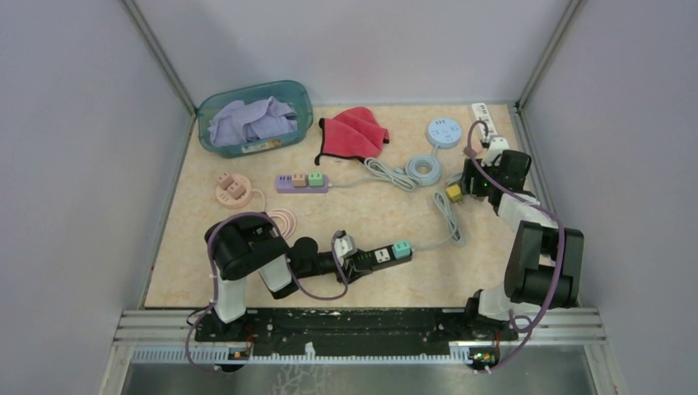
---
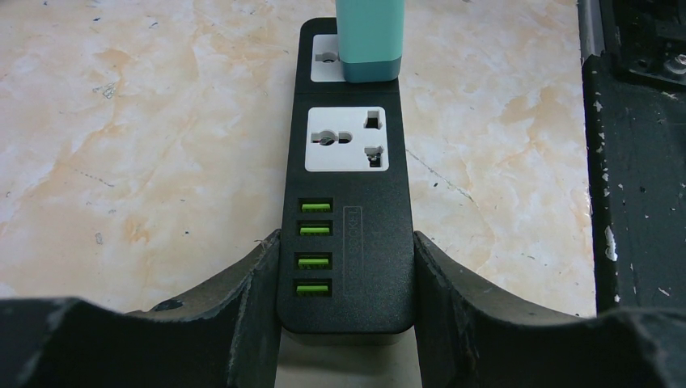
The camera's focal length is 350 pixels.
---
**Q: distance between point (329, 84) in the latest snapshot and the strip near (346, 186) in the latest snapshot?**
5.4 centimeters

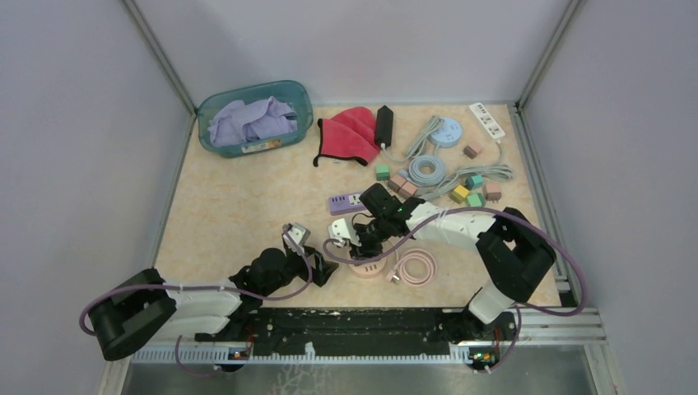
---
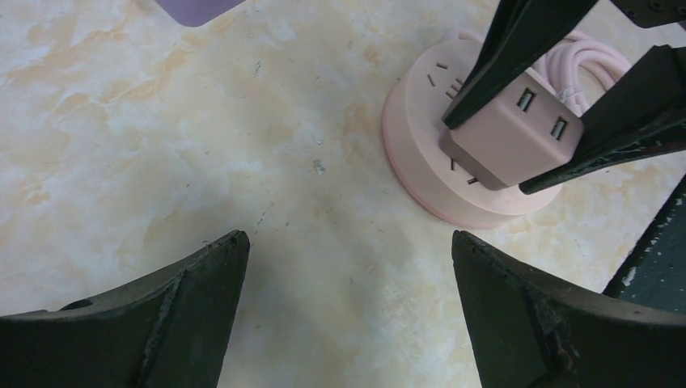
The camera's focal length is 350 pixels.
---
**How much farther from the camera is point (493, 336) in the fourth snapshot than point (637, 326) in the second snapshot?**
7.2 centimeters

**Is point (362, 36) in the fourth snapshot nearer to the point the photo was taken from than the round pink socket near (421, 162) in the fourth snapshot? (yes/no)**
no

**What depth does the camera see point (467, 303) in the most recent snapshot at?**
12.9 centimeters

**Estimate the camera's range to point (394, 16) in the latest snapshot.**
23.5 centimeters

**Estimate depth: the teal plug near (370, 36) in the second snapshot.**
14.2 centimeters

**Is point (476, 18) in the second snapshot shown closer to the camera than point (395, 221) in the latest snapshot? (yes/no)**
no

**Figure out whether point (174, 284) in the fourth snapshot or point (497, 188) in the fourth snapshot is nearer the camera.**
point (174, 284) in the fourth snapshot

